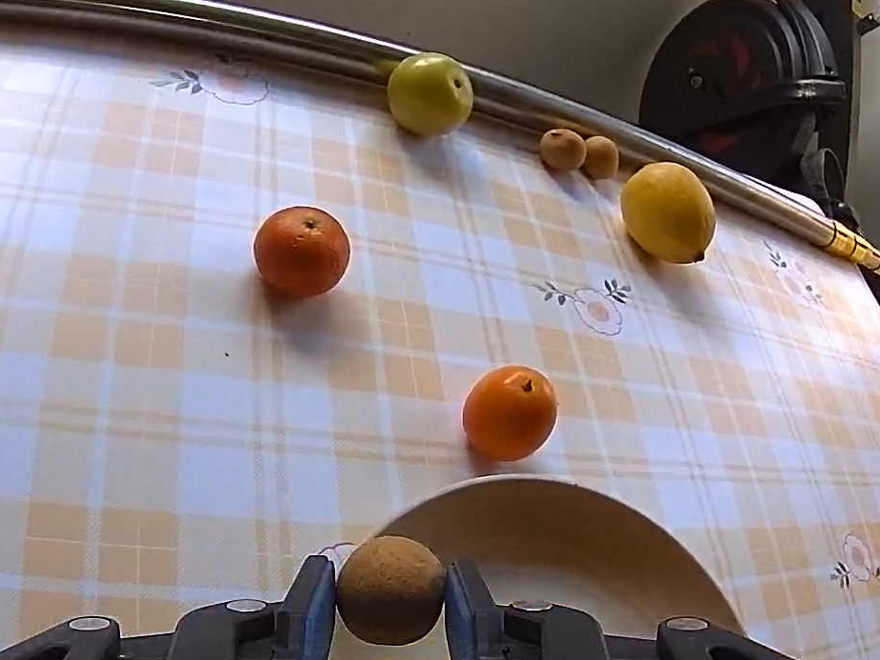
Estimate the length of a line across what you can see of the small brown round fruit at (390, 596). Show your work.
Actual size ≈ 2.3 cm
Opposite edges: (390, 534), (390, 646)
Size in pixels = 646 - 534 = 112 px
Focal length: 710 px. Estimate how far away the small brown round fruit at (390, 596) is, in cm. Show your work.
Distance from the camera = focal length × actual size / size in pixels = 710 × 2.3 / 112 = 14.6 cm
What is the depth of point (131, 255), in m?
0.265
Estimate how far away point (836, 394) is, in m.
0.425
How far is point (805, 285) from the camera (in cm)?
49.2
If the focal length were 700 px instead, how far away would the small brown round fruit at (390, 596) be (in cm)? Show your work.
Distance from the camera = focal length × actual size / size in pixels = 700 × 2.3 / 112 = 14.4 cm
